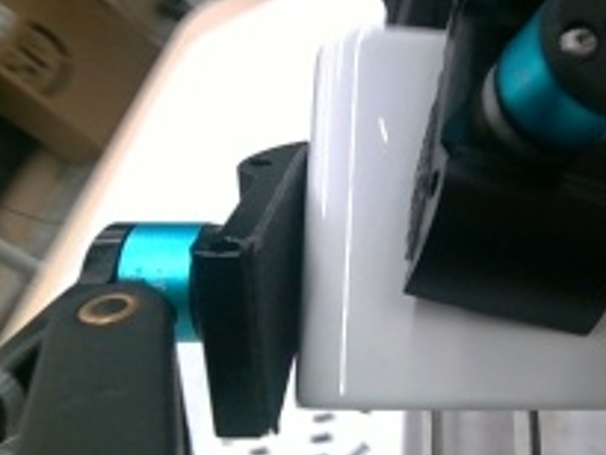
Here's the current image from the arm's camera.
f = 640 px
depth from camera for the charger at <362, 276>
About 8.5 cm
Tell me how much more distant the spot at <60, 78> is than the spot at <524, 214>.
About 299.8 cm
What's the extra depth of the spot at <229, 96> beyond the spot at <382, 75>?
About 40.1 cm
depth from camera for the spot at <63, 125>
About 308.3 cm
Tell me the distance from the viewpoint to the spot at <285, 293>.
About 8.4 cm
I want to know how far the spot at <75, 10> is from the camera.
About 314.9 cm
